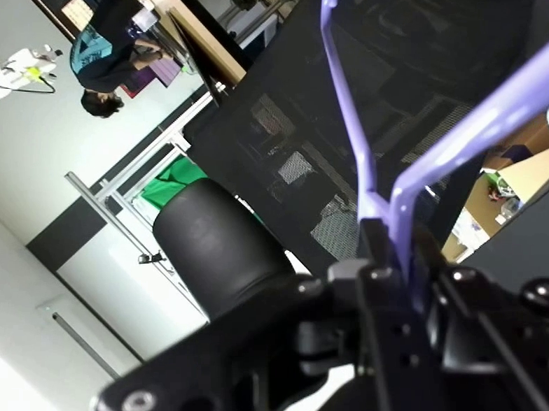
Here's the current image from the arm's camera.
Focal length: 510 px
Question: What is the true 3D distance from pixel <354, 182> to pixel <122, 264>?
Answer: Roughly 3893 mm.

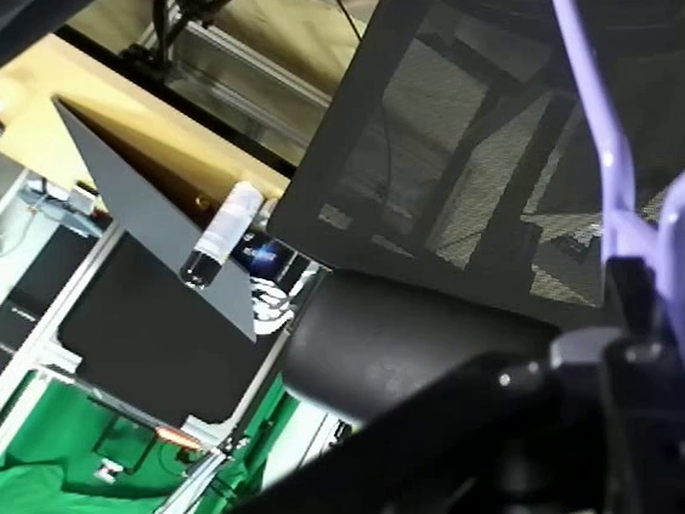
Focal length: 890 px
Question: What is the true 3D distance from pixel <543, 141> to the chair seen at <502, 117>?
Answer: Roughly 55 mm.

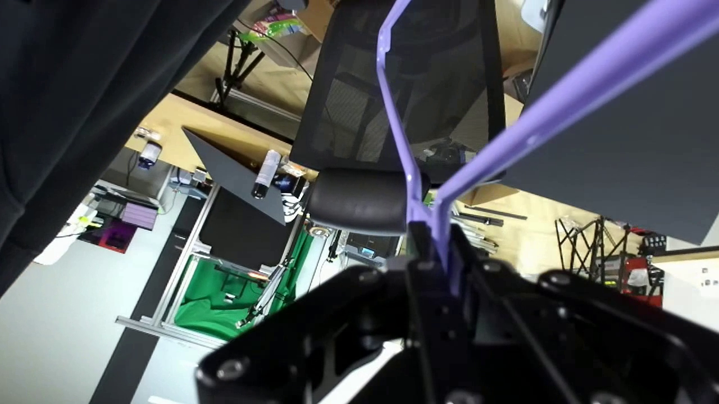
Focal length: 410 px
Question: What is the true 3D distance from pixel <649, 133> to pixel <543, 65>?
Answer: Roughly 236 mm.

